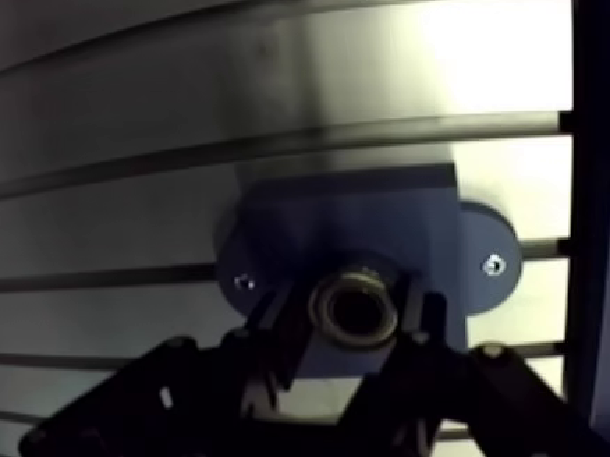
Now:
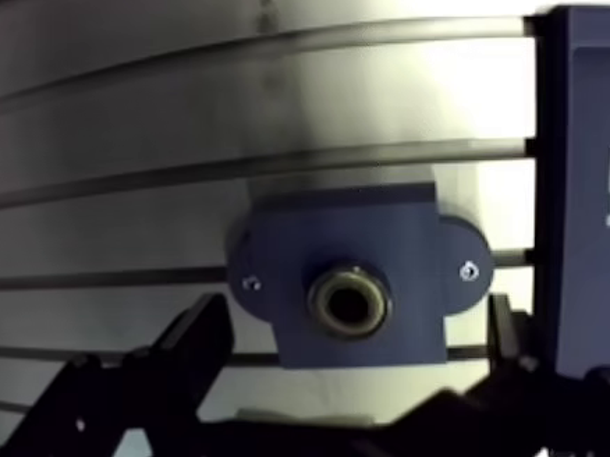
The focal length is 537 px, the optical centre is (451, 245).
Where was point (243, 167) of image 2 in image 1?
[234, 150]
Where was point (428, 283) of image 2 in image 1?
[450, 281]
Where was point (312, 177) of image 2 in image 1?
[313, 160]
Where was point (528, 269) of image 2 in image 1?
[562, 262]
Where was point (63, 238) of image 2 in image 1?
[42, 235]
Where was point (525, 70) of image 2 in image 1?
[561, 33]
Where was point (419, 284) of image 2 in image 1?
[441, 282]
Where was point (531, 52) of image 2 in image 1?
[567, 12]
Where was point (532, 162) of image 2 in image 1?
[568, 139]
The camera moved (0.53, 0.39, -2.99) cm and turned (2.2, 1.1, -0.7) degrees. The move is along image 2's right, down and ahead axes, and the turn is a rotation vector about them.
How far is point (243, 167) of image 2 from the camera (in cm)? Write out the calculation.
Match in image 1: (234, 150)
Lens distortion: too large to triangulate
Depth ≈ 21.9 cm
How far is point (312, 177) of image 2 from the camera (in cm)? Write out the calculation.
Match in image 1: (313, 160)
Lens distortion: small
Corrected for the turn = (313, 160) rotated by (-2.2, -1.1, 0.7) degrees = (304, 179)
Parallax in x = 304 − 312 = -8 px, too small to triangulate
Depth ≈ 21.7 cm
